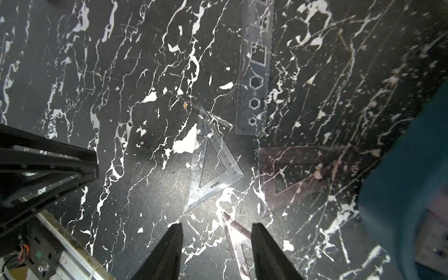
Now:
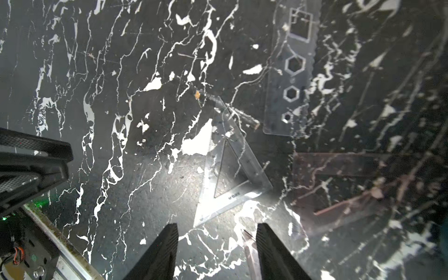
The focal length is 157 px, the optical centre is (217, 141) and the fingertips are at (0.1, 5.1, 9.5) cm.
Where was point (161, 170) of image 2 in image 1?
[156, 167]
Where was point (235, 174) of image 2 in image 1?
[215, 167]
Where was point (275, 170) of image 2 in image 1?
[245, 162]
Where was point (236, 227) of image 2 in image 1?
[218, 210]
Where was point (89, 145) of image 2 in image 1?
[95, 149]
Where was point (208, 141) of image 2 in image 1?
[194, 142]
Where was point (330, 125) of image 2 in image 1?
[283, 126]
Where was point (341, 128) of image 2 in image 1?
[291, 128]
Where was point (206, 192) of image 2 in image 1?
[193, 183]
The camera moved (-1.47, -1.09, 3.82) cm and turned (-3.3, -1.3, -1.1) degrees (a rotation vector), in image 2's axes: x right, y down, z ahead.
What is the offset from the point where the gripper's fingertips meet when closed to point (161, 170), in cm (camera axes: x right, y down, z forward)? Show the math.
Match in image 1: (156, 167)
Lens distortion: small
Without the rotation = (156, 167) rotated by (3.3, 1.3, 1.1) degrees = (160, 156)
Shift in y = 156 - 170 = -14 px
Pixels from centre = 156 - 141 = 15 px
Depth = (focal length * move down - pixels from centre * move ahead) / shift = (157 * (-1.09) - 15 * 3.82) / (-14) = (-171.13 - 57.3) / (-14) = -228.43 / (-14) = 16.3 cm
Right of the camera ≈ -5.8 cm
Down from the camera ≈ 2.8 cm
Offset = (right, down, depth) - fingertips = (-5.8, 2.8, 16.3) - (0.1, 5.1, 9.5) = (-5.9, -2.3, 6.8) cm
Would the fingertips close on that exact spot? no
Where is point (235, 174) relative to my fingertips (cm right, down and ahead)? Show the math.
Match in image 1: (215, 167)
Lens distortion: small
Without the rotation = (215, 167) rotated by (3.3, 1.3, 1.1) degrees = (218, 158)
Shift in x = 218 - 235 = -17 px
Pixels from centre = 218 - 217 = 1 px
Depth = (focal length * move right - pixels from centre * move ahead) / shift = (157 * (-1.47) - 1 * 3.82) / (-17) = (-230.79 - 3.82) / (-17) = -234.61 / (-17) = 13.8 cm
Right of the camera ≈ 1.5 cm
Down from the camera ≈ 2.7 cm
Offset = (right, down, depth) - fingertips = (1.5, 2.7, 13.8) - (0.1, 5.1, 9.5) = (1.4, -2.4, 4.3) cm
Would the fingertips close on that exact spot? no
